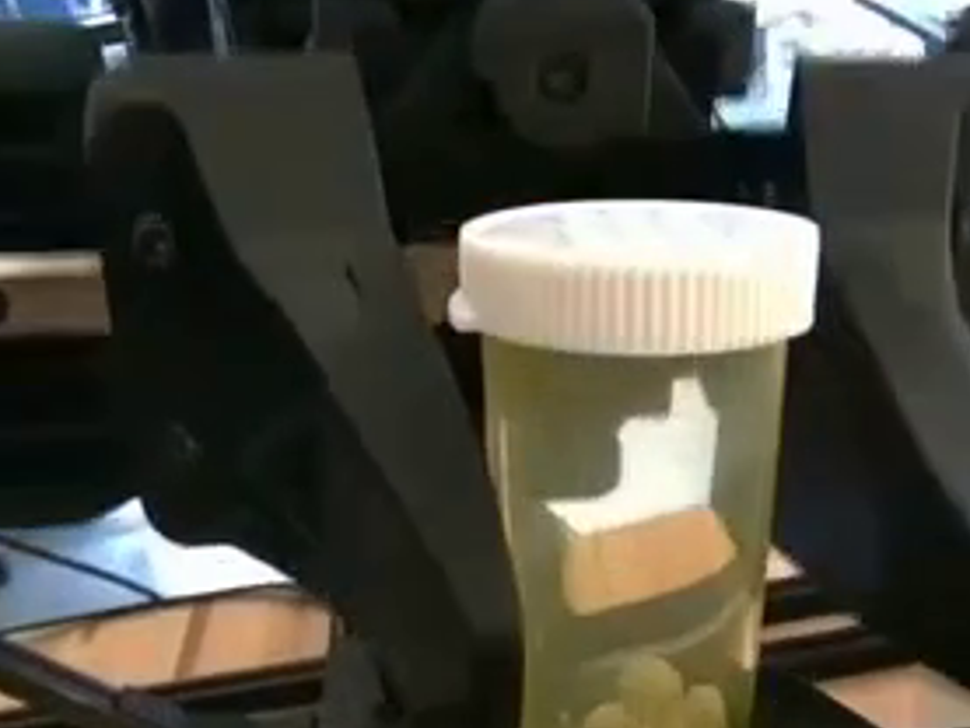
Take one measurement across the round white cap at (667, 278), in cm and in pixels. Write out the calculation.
Real size: about 2.6 cm
Edge pixels: (460, 278), (814, 278)
Size in pixels = 814 - 460 = 354 px
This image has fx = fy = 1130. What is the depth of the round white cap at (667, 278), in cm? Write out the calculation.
Distance from the camera = focal length * real size / size in pixels = 1130 * 2.6 / 354 = 8.3 cm
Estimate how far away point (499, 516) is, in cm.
9.5
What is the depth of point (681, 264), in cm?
7.7
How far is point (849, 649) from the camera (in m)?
0.632
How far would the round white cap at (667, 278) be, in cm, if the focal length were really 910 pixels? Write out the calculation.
Distance from the camera = focal length * real size / size in pixels = 910 * 2.6 / 354 = 6.7 cm
